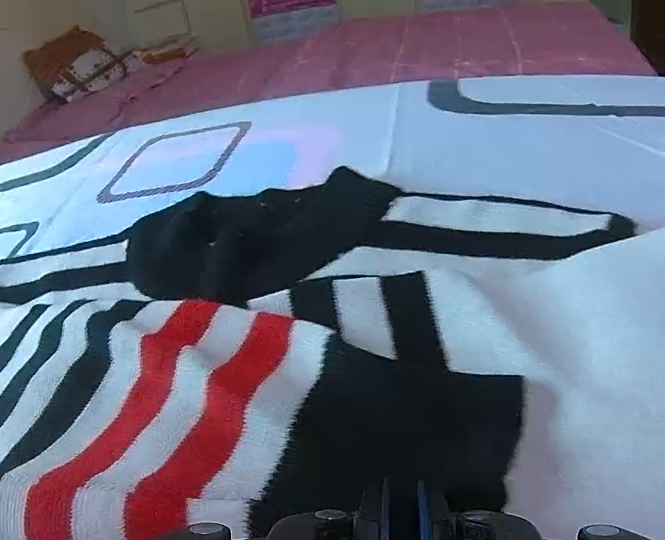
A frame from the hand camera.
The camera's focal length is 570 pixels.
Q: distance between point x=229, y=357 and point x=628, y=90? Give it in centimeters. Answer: 38.2 cm.
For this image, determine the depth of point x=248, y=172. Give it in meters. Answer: 0.375 m.
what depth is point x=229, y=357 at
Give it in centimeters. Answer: 20.4 cm.
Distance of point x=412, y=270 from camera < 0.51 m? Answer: Yes.
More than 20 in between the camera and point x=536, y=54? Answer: Yes.
